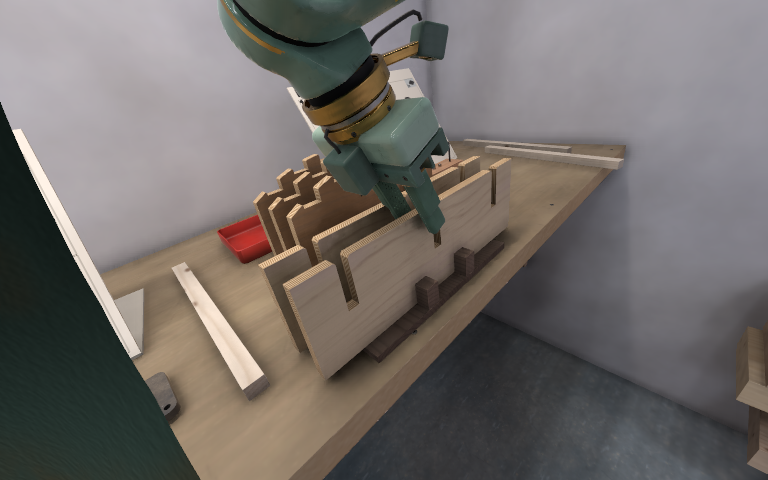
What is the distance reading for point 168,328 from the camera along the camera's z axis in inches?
15.68

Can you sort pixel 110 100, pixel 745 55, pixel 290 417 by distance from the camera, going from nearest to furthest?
pixel 290 417
pixel 110 100
pixel 745 55

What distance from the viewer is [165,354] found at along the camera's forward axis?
0.355 m

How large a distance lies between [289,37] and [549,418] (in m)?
1.237

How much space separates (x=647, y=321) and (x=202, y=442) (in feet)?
3.885

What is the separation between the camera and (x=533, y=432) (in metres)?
0.946

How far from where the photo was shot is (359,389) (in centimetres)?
27.3

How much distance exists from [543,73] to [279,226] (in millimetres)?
869

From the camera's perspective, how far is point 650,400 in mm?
973

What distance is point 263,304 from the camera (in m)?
0.411

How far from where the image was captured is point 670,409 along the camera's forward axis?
94.1 centimetres

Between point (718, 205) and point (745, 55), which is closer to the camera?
point (745, 55)

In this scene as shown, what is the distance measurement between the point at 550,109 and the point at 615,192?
30.0 centimetres

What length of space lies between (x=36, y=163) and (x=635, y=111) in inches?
44.23

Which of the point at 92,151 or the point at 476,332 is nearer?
the point at 92,151

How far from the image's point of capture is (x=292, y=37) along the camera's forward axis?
6.50 inches

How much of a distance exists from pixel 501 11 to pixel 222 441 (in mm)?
1115

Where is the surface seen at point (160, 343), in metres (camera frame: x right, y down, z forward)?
(-0.287, 0.133, 0.374)

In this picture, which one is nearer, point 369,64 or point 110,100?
point 369,64

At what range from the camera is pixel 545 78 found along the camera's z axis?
0.826 m

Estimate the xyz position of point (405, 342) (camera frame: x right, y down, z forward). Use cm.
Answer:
(2.3, 11.0, 31.3)

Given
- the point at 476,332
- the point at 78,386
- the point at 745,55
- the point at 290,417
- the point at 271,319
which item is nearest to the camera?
the point at 78,386

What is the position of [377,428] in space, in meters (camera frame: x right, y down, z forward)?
(-0.023, 0.669, 1.035)
